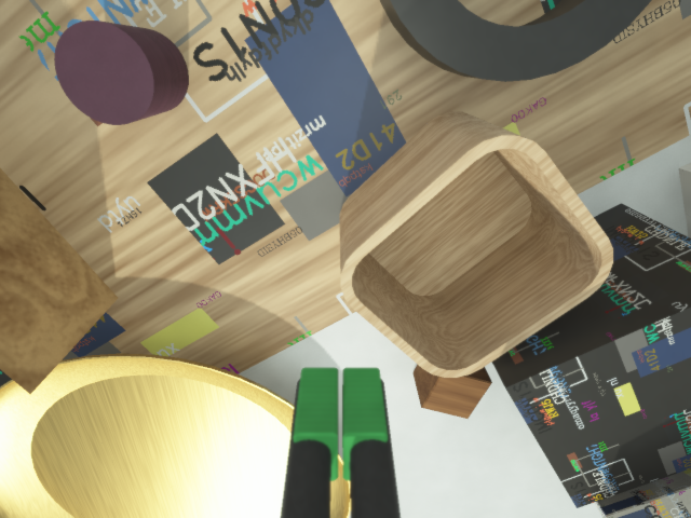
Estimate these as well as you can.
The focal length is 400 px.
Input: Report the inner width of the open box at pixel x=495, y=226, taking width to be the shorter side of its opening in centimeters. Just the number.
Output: 7
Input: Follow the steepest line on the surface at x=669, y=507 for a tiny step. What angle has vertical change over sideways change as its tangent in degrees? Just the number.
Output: 48
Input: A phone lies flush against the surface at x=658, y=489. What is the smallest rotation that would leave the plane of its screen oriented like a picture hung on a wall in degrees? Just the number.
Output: 48
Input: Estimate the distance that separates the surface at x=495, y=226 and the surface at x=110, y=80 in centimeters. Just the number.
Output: 18
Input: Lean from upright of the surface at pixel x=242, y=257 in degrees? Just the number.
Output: 90
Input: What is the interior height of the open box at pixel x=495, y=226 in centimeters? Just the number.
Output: 6
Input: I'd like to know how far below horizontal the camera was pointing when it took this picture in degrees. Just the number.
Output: 63
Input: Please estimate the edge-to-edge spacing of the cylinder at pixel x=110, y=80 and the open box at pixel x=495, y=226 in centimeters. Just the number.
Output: 9
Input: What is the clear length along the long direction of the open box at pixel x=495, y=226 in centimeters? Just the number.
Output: 8
